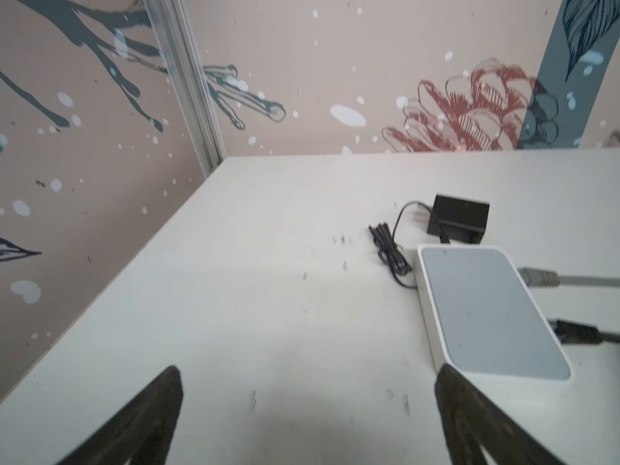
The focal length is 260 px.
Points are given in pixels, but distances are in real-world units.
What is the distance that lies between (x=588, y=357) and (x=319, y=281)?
0.191m

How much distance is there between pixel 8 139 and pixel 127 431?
316mm

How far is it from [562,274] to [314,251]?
8.55 inches

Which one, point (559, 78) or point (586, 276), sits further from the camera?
point (559, 78)

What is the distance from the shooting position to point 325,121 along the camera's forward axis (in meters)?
0.470

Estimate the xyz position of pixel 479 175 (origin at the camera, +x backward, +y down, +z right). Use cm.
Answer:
(-35.9, -7.3, 23.2)

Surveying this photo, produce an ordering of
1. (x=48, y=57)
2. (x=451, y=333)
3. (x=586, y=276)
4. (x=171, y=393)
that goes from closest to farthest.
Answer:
(x=171, y=393)
(x=451, y=333)
(x=586, y=276)
(x=48, y=57)

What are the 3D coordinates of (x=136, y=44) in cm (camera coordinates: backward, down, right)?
(-36.4, -25.1, -24.8)

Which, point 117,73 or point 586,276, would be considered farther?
point 117,73

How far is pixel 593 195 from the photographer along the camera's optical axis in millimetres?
304

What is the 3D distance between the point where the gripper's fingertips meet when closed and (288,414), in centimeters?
9.4

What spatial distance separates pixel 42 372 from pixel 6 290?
9.6 centimetres

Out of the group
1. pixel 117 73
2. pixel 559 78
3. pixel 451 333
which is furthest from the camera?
pixel 559 78

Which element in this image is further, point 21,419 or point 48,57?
point 48,57

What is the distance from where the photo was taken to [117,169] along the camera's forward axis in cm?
34.4

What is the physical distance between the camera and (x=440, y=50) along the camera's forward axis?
1.279 feet

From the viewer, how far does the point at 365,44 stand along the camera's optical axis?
1.307 feet

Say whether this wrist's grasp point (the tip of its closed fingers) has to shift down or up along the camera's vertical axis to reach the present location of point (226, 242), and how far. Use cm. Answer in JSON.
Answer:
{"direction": "up", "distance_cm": 3.8}

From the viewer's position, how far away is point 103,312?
0.793 ft

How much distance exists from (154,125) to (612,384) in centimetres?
54.6

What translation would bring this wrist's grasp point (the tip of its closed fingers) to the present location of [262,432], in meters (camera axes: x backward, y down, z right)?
(-0.067, 0.066, -0.027)

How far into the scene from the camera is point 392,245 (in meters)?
0.256

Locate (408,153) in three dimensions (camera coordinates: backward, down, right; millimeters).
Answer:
(-429, -122, 161)

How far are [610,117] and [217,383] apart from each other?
62.2 centimetres

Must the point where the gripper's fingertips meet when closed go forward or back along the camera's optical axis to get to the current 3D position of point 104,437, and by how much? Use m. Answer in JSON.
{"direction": "back", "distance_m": 0.031}

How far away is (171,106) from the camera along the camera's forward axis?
0.436 metres

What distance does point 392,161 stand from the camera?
1.365ft
